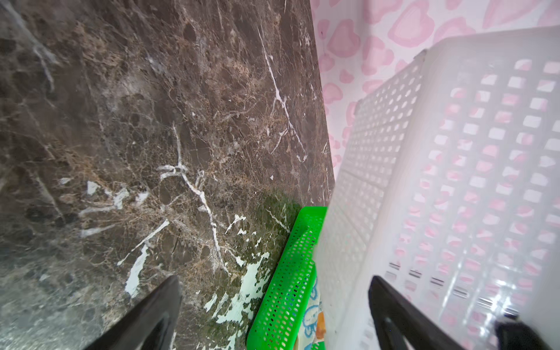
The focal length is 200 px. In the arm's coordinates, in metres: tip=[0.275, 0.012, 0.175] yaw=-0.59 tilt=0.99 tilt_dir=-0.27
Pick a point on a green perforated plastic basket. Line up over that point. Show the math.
Green perforated plastic basket: pixel (275, 328)
Going straight down, the gripper lands at: (125, 211)
Gap right in the picture ≈ 0.177 m
Gap up in the picture ≈ -0.256 m
Picture right, in the arm's axes = (cos(yaw), sin(yaw)) = (cos(-0.59), sin(-0.59)) = (0.831, -0.556)
Picture up, in the arm's axes = (-sin(yaw), cos(yaw)) = (0.556, 0.831)
Move = gap right × picture right + gap up × picture up = 0.177 × (0.831, -0.556) + (-0.256) × (0.556, 0.831) = (0.005, -0.311) m
Goal = tip + move = (0.275, 0.012) + (0.005, -0.311) = (0.280, -0.299) m
Distance to move = √(0.005² + (-0.311)²) = 0.311 m
Lined up before the move (within 0.02 m)? 0.311 ≥ 0.02, so no
